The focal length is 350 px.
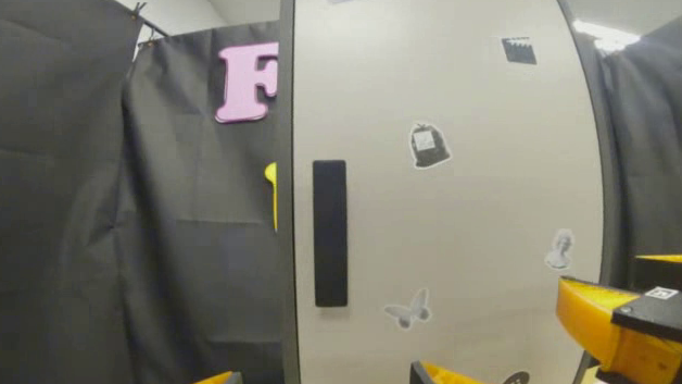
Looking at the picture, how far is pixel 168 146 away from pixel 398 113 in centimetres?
93.3

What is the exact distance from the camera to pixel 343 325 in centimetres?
34.5

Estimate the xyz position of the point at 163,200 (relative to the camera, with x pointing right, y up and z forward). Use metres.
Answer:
(-0.557, -0.032, 0.990)

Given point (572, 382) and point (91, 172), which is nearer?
point (572, 382)

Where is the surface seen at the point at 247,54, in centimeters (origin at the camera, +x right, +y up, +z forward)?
(-33.0, 56.1, 112.7)

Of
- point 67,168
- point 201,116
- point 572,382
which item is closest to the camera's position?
point 572,382

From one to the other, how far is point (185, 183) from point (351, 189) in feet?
2.756

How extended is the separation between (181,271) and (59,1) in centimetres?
109.2

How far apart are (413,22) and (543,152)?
232mm

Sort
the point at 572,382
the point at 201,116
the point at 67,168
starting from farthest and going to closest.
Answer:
the point at 201,116 → the point at 67,168 → the point at 572,382

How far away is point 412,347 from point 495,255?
0.482 feet

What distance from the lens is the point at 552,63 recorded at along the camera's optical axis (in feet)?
1.196

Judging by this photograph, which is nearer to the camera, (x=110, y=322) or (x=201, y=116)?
(x=110, y=322)

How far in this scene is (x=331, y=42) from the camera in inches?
14.07

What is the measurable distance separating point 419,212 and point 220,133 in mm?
904

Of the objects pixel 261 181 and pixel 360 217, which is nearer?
pixel 360 217

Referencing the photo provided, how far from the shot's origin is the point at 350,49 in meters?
0.358

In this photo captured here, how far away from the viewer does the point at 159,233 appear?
972 millimetres

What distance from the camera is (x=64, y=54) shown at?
0.741 m

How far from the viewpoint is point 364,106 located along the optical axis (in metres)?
0.354

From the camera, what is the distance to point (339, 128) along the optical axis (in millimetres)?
353

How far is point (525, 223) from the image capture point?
0.354 meters

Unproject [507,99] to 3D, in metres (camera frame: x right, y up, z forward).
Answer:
(0.197, 0.121, 0.360)
